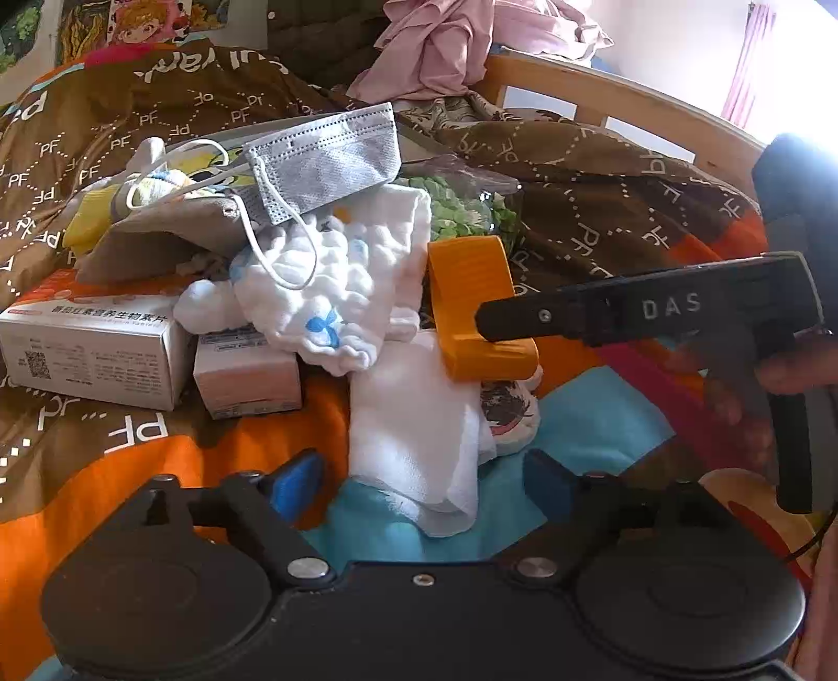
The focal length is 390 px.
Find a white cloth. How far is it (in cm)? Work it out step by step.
Position in the image: (420, 431)
Endpoints: (349, 432), (490, 434)
Span in pixels = sqrt((490 - 349)^2 + (434 - 432)^2) = 141 px
True span: about 6.2 cm
Depth = focal length * true span / span in pixels = 390 * 6.2 / 141 = 17.1 cm
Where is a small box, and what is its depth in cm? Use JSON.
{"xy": [242, 376], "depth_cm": 17.3}
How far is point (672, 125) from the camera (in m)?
0.378
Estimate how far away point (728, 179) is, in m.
0.355
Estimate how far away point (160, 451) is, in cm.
13.6
